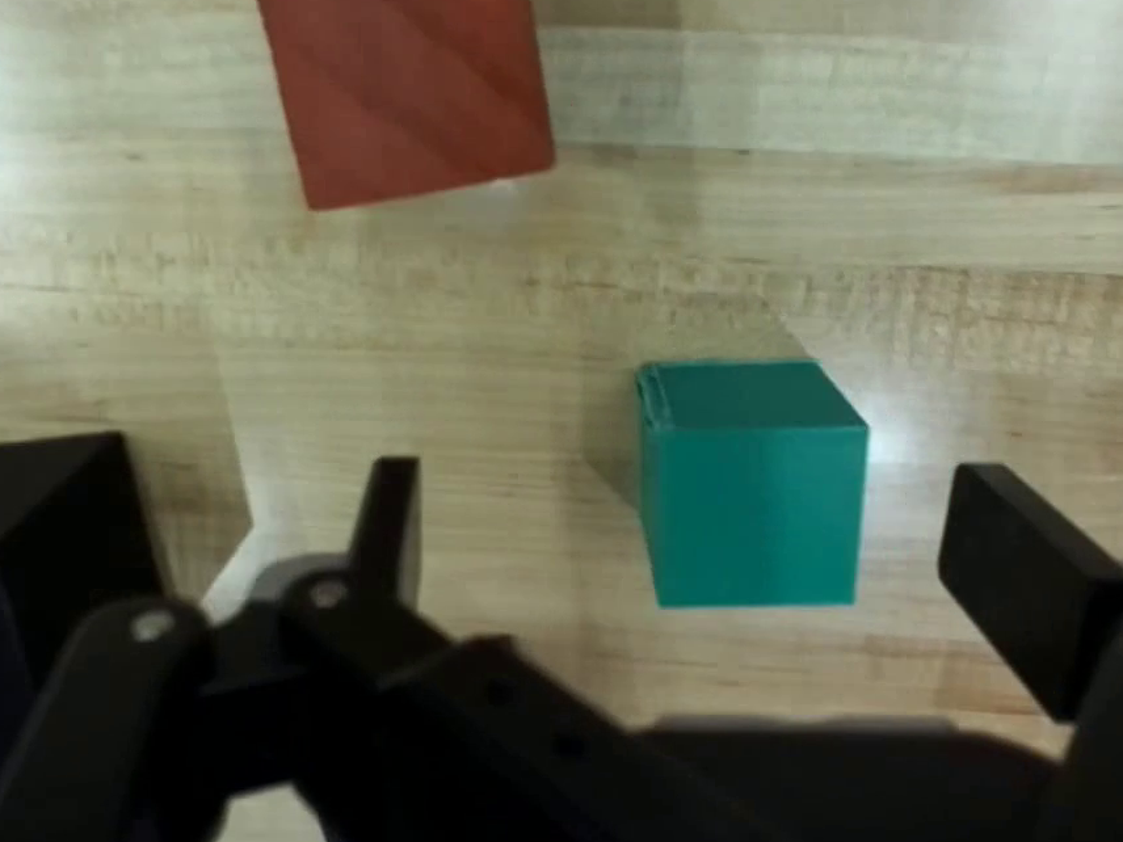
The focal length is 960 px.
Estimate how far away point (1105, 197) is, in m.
0.23
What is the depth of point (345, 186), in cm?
18.0
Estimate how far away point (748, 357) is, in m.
0.25
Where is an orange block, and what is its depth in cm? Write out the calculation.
Location: (409, 63)
Endpoints: (277, 79), (535, 31)
Apparent span = √((535 - 277)² + (79 - 31)²) = 262 px
True span ≈ 4.7 cm
Distance from the camera = focal length · true span / apparent span = 960 · 4.7 / 262 = 17.2 cm
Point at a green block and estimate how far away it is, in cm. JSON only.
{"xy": [756, 513], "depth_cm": 19.7}
